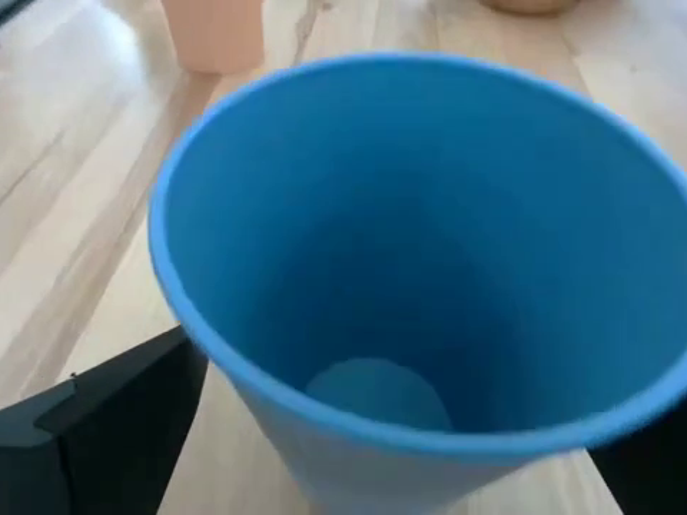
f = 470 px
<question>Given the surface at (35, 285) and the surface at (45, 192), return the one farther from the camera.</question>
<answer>My answer is the surface at (45, 192).</answer>
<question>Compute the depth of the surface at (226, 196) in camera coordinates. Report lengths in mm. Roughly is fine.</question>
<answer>That's 87 mm.</answer>
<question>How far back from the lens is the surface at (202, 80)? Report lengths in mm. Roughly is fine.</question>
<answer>The surface at (202, 80) sits about 292 mm away.</answer>
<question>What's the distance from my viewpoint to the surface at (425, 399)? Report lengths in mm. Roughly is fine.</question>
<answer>The camera is 153 mm from the surface at (425, 399).</answer>
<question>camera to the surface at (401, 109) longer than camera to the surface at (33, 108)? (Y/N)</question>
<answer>N</answer>
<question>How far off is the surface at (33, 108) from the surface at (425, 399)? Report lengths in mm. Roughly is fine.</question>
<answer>I get 275 mm.</answer>
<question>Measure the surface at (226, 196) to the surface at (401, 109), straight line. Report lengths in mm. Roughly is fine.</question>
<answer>I get 42 mm.</answer>
